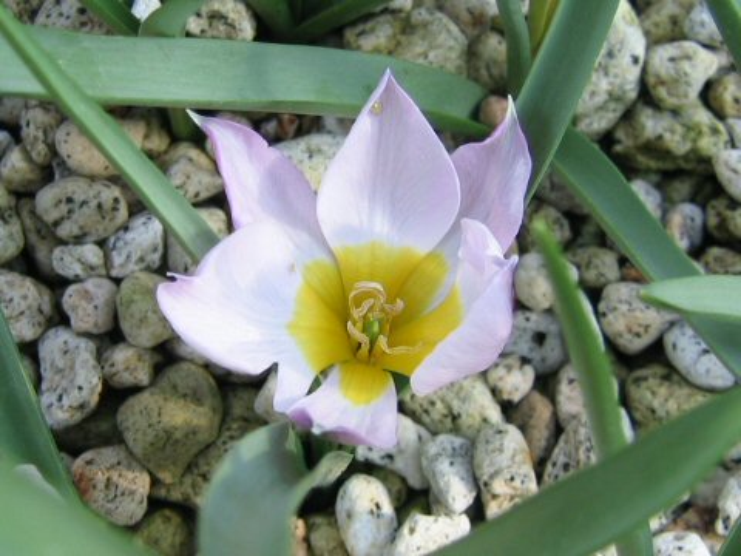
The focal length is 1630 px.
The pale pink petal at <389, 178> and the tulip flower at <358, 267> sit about 2.0 centimetres from each other.
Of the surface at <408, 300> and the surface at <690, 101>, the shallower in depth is the surface at <408, 300>.
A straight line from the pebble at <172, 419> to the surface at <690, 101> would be 13.0 centimetres long.
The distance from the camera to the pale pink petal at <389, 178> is 27.0 centimetres.
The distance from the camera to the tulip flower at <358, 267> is 28.2 centimetres.
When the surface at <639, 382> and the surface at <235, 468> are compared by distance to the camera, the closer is the surface at <235, 468>.
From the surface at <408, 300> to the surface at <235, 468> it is 6.3 centimetres.
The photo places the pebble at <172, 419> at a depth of 30.4 centimetres.
